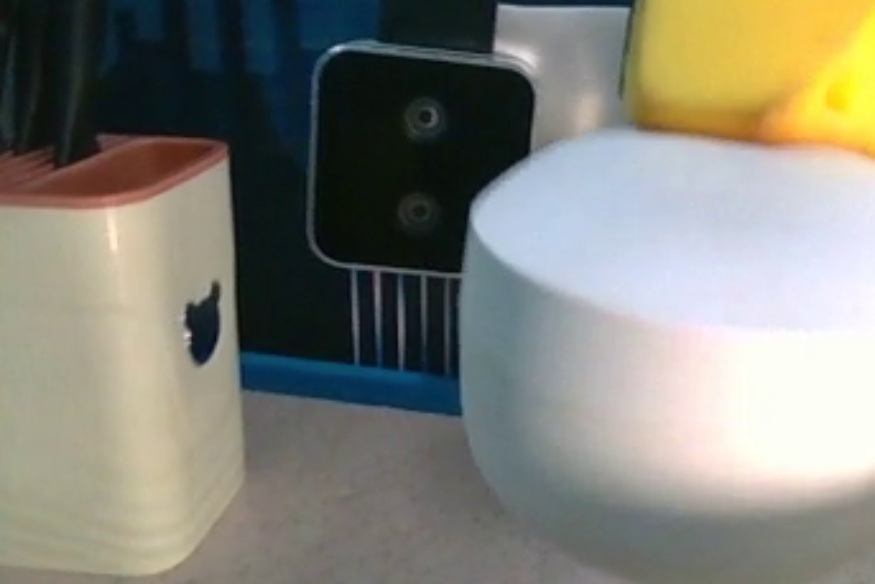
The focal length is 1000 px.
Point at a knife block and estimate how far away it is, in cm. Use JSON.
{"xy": [70, 292], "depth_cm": 44.4}
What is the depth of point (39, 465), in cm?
48.3
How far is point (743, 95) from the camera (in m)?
0.099
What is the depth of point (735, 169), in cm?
9.0
